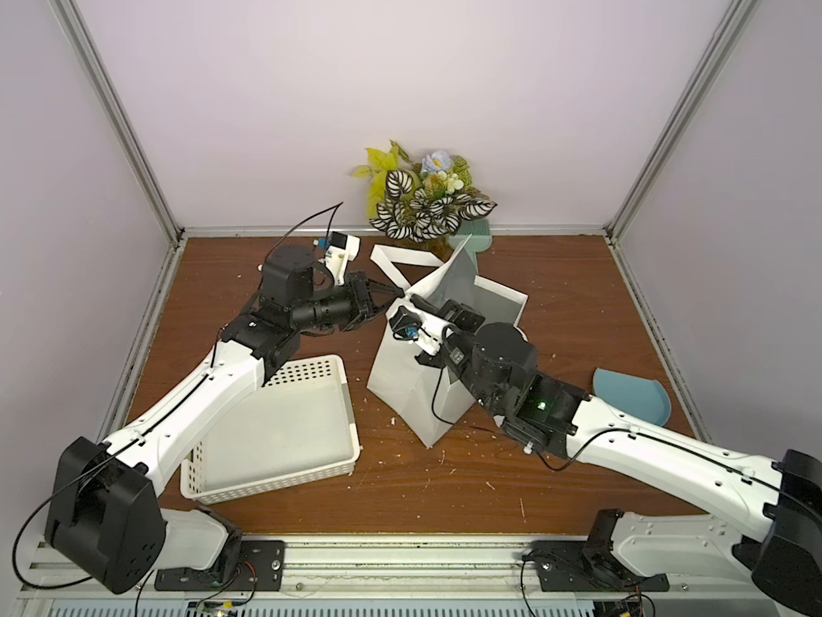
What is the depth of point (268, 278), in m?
0.59
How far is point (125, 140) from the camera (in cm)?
101.7
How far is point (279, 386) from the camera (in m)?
0.94
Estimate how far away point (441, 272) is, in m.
0.77
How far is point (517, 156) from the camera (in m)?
1.08
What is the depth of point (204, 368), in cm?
52.7
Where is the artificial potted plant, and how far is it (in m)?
(427, 200), 0.947 m
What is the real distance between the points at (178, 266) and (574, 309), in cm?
97.6
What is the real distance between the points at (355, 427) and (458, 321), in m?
0.32
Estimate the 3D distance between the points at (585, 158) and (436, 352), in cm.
71.9
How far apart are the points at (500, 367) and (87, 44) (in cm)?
92.5
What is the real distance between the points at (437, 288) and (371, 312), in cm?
15.7
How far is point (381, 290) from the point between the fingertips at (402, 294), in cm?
3.7
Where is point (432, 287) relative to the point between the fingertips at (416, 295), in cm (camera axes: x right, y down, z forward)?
3.3, -1.2, 5.2
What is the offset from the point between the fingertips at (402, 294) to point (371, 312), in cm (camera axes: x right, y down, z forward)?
-5.0, 2.3, -5.5
